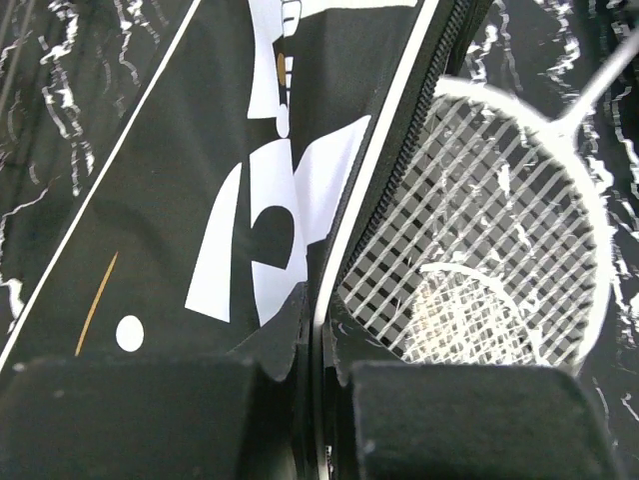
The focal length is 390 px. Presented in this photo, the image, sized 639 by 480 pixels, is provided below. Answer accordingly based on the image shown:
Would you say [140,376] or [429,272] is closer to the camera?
[140,376]

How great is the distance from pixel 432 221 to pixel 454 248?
3.3 cm

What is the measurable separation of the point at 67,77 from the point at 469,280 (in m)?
0.384

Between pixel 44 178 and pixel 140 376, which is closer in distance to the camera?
pixel 140 376

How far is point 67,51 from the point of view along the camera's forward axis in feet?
1.005

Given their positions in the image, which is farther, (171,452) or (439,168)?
(439,168)

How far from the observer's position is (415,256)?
36.1cm

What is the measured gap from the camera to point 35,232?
0.923 ft

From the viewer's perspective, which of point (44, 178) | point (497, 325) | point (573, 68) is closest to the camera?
point (44, 178)

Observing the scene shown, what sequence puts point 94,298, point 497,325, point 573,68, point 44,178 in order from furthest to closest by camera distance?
point 573,68 → point 497,325 → point 44,178 → point 94,298

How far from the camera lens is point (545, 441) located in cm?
3.0

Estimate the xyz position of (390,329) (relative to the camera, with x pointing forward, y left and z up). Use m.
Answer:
(0.348, -0.063, -0.077)

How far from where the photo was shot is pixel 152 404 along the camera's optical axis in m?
0.032

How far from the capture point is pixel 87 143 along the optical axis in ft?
0.983

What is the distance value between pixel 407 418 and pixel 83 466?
0.082ft

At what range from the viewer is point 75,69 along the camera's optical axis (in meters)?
0.306

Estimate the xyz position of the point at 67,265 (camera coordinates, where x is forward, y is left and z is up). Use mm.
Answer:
(274, 180, -15)

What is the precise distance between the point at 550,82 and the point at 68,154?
477 millimetres

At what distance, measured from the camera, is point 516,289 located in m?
0.374

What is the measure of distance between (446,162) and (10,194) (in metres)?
0.361

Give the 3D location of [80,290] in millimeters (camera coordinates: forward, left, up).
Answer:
(266, 166, -32)

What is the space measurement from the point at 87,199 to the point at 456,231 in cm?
31.3

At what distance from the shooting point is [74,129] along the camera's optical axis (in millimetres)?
299
